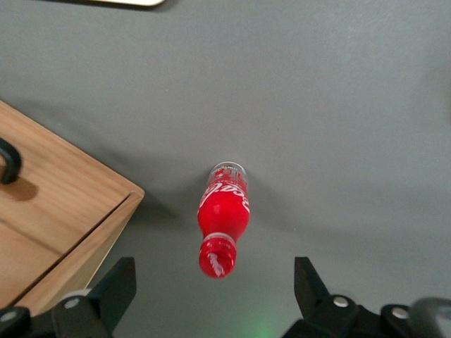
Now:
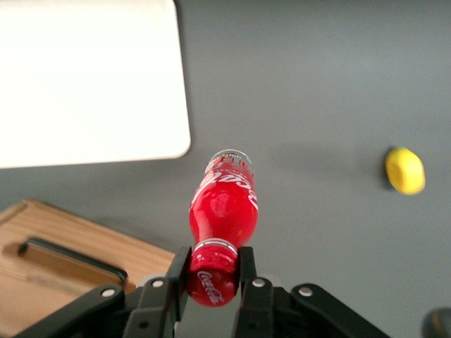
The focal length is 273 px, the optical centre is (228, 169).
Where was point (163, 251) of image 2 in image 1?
[113, 172]
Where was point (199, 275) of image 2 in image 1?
moved
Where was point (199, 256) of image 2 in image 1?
moved
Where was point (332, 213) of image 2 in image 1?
[374, 152]
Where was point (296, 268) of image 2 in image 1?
[304, 234]
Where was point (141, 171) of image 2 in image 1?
[95, 28]
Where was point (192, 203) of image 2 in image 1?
moved
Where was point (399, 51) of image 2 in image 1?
out of view
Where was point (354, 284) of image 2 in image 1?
[384, 273]
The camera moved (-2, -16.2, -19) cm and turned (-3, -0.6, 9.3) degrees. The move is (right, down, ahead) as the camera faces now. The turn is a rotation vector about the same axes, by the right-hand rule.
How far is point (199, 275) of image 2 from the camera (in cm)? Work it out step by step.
In image 1: it moved, so can't triangulate
Estimated depth ≈ 12.8 cm
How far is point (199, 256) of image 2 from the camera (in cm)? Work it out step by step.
In image 1: it moved, so can't triangulate
Estimated depth ≈ 13.4 cm
